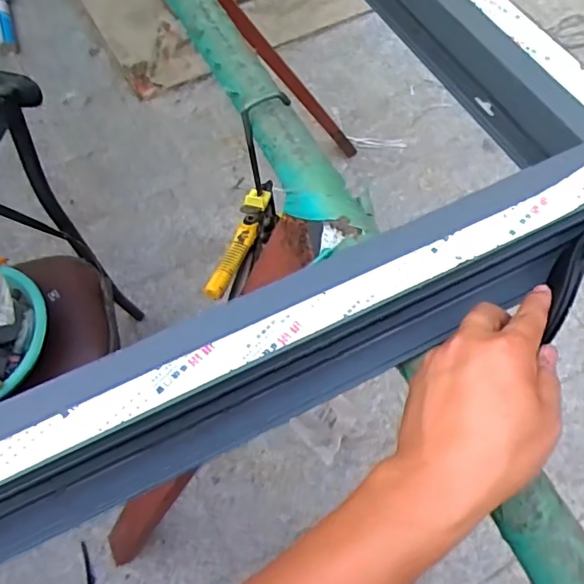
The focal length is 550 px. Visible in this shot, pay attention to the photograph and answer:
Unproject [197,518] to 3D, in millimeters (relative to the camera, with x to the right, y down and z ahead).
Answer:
(-237, 569, 1373)

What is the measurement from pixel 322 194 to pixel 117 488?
31.0 cm

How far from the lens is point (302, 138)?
0.549 m

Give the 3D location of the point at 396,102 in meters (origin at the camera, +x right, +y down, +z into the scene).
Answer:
(0.401, -0.722, 2.089)

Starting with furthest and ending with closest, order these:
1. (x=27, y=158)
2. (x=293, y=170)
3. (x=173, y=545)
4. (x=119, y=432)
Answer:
(x=173, y=545)
(x=27, y=158)
(x=293, y=170)
(x=119, y=432)

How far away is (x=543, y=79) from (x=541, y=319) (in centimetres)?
23.5

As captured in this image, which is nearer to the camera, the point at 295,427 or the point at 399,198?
the point at 295,427

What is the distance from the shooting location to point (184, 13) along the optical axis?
2.252 ft

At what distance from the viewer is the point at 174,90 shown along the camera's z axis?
6.790 feet

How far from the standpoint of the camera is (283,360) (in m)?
0.375

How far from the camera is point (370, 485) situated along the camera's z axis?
333 millimetres

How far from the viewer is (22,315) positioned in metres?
1.033

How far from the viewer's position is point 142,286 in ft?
5.283

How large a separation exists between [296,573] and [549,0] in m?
2.469

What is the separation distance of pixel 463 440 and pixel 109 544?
119.2 cm

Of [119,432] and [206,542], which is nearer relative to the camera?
[119,432]

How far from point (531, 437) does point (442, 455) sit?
0.179 ft

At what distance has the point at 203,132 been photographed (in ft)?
6.881

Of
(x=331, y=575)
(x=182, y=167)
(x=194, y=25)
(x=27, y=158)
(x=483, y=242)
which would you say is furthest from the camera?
(x=182, y=167)

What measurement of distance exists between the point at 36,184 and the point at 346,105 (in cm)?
131.0

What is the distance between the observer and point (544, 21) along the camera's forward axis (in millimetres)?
2108

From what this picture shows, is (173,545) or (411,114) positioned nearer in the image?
(173,545)

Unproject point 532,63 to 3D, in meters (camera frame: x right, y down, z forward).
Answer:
(0.214, -0.204, 0.488)
